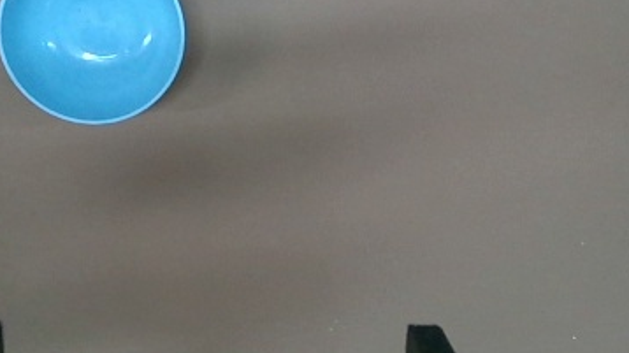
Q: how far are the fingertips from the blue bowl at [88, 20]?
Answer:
approx 38.7cm
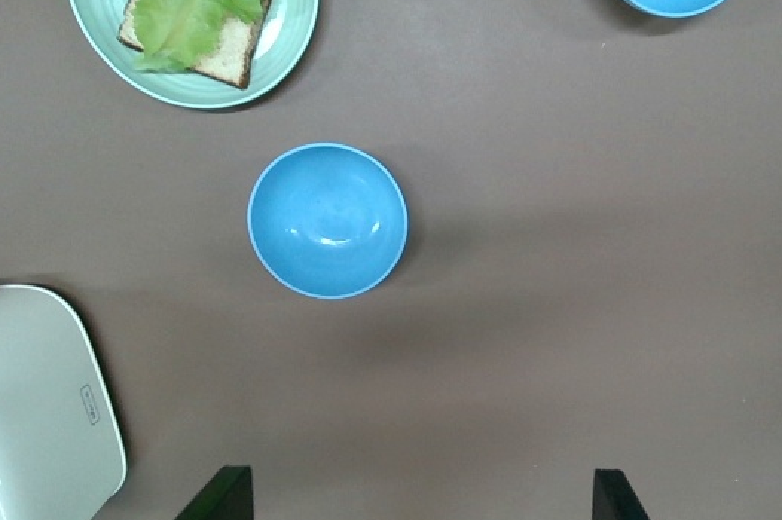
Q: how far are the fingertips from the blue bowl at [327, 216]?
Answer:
approx 38.5cm
